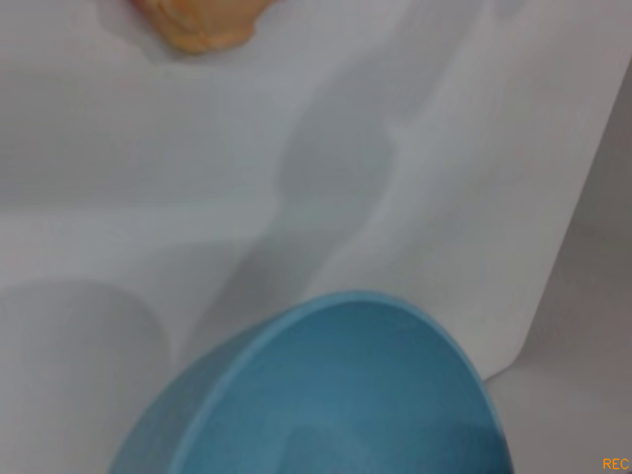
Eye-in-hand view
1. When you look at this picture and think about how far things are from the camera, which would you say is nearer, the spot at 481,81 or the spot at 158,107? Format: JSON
{"estimate": "spot at 158,107"}
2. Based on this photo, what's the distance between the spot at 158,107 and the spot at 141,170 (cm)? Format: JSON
{"estimate_cm": 2.8}
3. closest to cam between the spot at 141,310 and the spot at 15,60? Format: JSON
{"estimate": "spot at 15,60"}
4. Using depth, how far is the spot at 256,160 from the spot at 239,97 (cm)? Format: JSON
{"estimate_cm": 3.7}
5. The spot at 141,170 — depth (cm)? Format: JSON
{"estimate_cm": 26.3}
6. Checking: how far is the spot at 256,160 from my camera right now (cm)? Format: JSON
{"estimate_cm": 31.1}
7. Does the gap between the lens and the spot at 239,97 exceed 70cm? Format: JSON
{"estimate": false}
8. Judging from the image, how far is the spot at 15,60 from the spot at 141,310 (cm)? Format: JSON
{"estimate_cm": 13.0}
